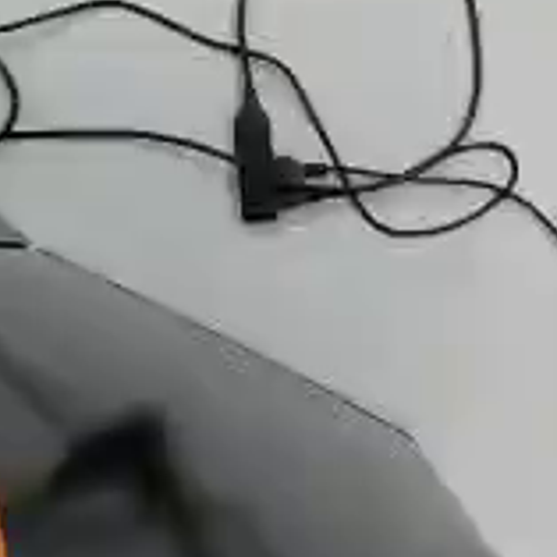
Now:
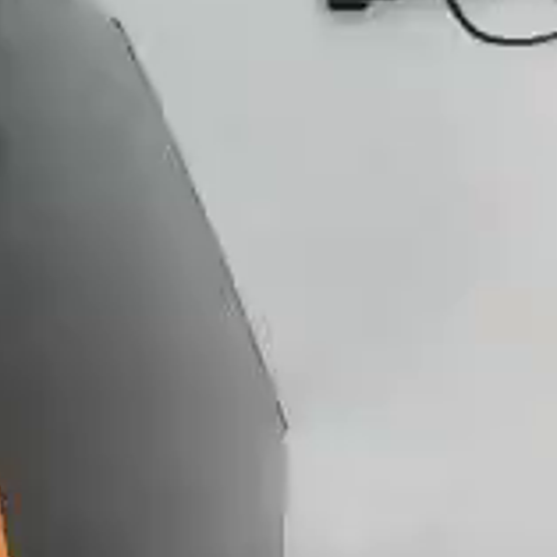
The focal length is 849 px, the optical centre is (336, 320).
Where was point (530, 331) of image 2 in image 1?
[468, 500]
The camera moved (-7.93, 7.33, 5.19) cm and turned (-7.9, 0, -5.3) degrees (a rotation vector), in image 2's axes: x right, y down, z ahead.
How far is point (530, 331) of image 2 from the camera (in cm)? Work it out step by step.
Match in image 1: (468, 500)
Lens distortion: small
With the camera's turn undone = (468, 500) rotated by (7.9, 0, 5.3) degrees = (454, 392)
Shift in x = 454 - 530 = -76 px
Pixels from centre = 454 - 336 = 118 px
Depth = (focal length * move right - pixels from centre * move ahead) / shift = (849 * (-7.93) - 118 * 5.19) / (-76) = (-6732.57 - 612.42) / (-76) = -7344.99 / (-76) = 96.6 cm
